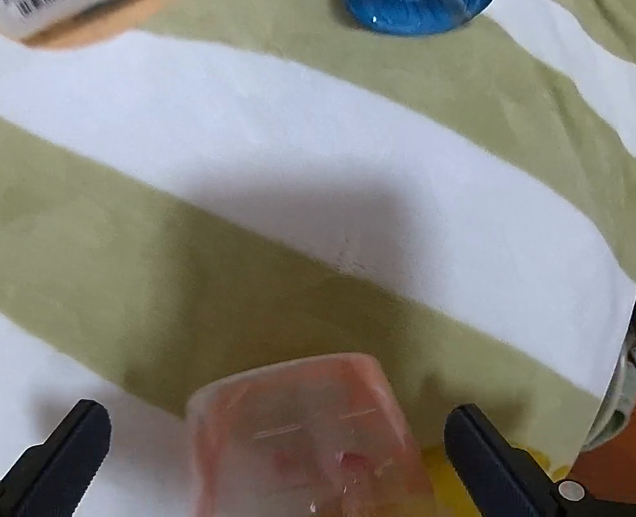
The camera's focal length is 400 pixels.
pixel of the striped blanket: (214, 187)
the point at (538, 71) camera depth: 14.0 cm.
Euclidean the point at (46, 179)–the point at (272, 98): 8.6 cm.
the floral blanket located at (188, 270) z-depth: Floral blanket not found.
